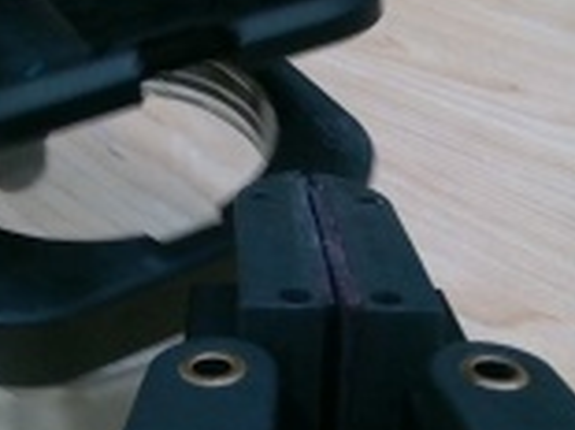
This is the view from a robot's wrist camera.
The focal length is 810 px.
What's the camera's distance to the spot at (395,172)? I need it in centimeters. 25.3 cm
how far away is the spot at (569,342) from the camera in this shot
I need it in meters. 0.208 m
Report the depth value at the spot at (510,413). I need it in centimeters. 6.8 cm
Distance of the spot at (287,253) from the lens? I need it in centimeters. 8.8 cm
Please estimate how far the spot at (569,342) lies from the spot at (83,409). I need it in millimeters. 121 mm
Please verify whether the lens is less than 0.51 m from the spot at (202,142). yes
